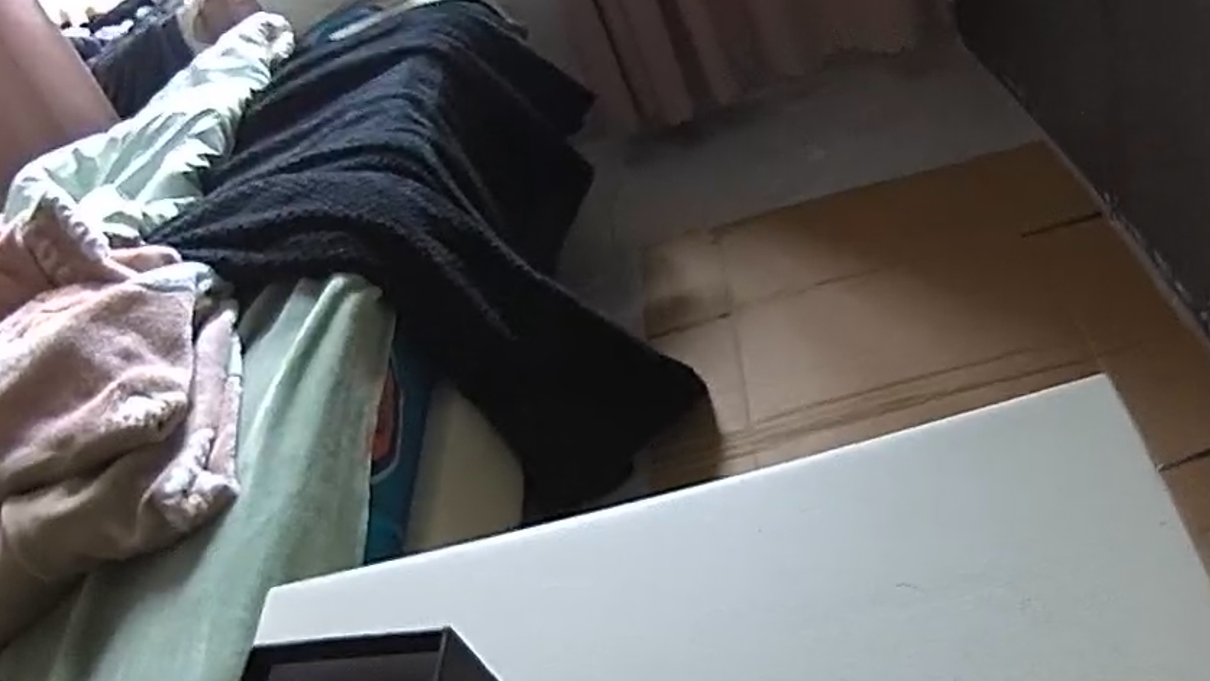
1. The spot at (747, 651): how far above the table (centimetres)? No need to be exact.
0
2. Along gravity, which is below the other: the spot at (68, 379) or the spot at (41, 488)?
spot at (41, 488)
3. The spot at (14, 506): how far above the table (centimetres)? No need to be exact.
8
